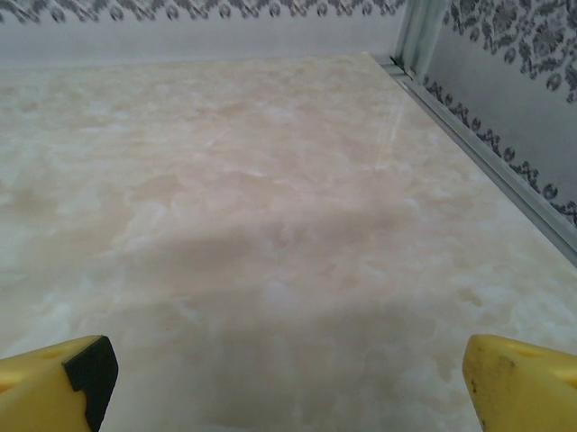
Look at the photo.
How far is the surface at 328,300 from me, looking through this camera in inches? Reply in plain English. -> About 7.7 inches from the camera.
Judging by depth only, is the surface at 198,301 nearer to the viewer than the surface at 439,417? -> Nope
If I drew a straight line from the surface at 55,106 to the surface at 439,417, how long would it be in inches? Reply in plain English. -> My estimate is 15.1 inches.
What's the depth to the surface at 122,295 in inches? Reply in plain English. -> 7.6 inches from the camera.
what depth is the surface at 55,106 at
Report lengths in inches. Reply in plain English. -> About 12.9 inches.
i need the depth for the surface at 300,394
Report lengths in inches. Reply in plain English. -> Somewhere near 6.3 inches.
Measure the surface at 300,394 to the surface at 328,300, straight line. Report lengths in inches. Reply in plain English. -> About 2.1 inches, straight-line.
